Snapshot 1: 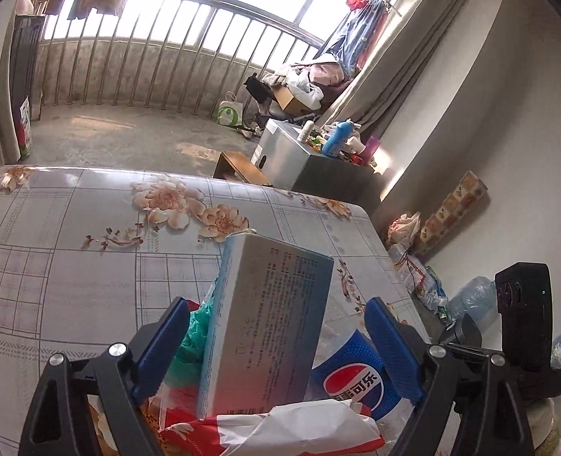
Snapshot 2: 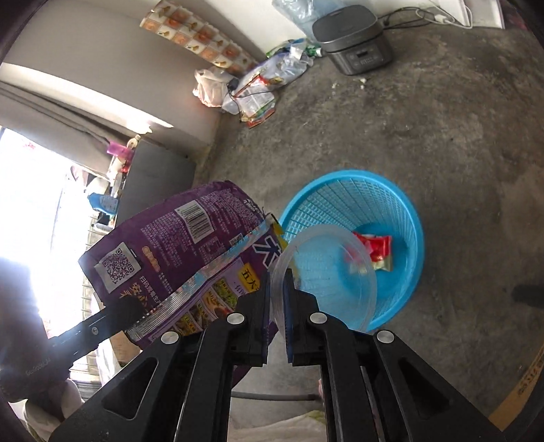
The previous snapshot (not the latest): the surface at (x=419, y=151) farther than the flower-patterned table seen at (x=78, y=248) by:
91.6cm
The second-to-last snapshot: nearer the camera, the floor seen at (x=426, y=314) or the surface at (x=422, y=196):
the floor seen at (x=426, y=314)
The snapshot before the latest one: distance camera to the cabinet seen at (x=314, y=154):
92.8cm
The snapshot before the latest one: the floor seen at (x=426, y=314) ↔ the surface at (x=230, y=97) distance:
215.8cm
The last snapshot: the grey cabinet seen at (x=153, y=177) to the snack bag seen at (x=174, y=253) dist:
104.0cm
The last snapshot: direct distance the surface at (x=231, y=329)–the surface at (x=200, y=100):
128.7cm
